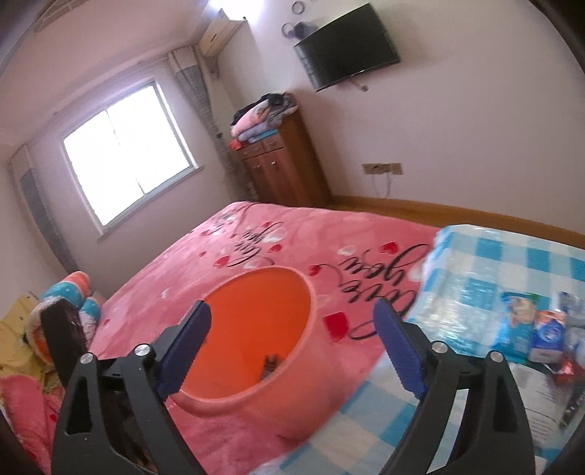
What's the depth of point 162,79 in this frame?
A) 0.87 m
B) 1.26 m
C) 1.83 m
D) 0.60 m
C)
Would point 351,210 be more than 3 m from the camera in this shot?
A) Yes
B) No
B)
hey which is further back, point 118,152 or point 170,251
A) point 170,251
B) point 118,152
B)
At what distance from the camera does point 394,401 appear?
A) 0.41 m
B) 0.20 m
B)
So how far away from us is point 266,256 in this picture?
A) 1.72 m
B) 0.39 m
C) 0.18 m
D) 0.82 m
D)
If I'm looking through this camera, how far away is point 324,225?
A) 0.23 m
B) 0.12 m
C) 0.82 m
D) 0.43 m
C)
